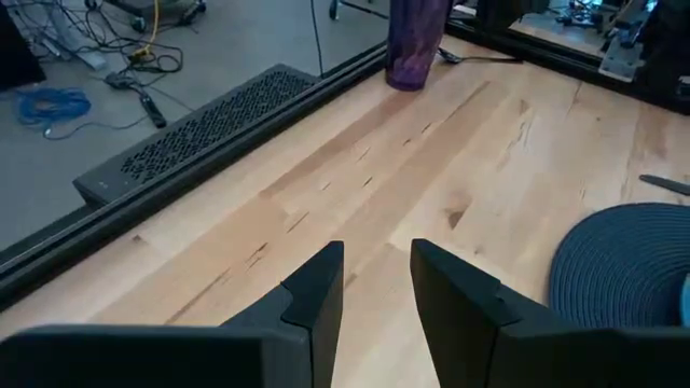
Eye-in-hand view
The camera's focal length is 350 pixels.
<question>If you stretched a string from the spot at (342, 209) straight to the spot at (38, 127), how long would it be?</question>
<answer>2.023 meters</answer>
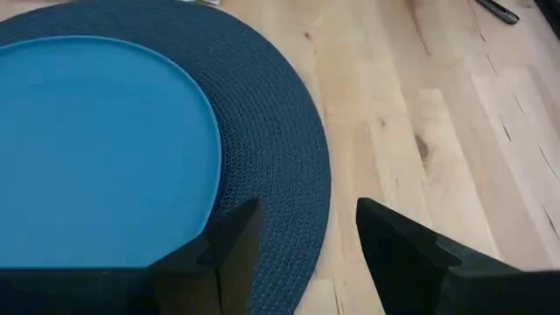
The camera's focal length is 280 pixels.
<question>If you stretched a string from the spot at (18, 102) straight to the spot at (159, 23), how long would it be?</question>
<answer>0.151 meters</answer>
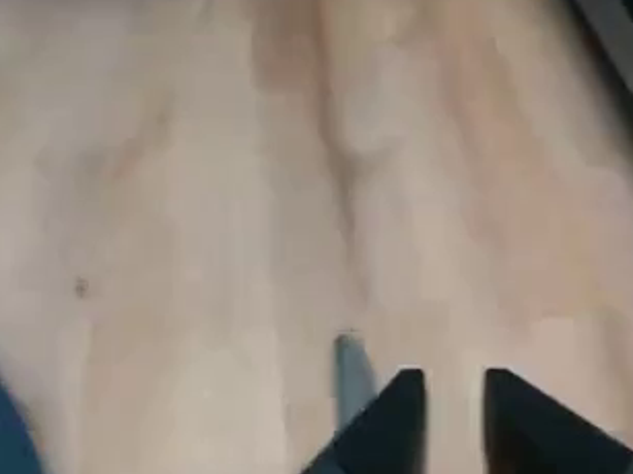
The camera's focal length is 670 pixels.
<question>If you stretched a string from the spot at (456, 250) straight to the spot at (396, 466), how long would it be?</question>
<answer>0.301 meters</answer>
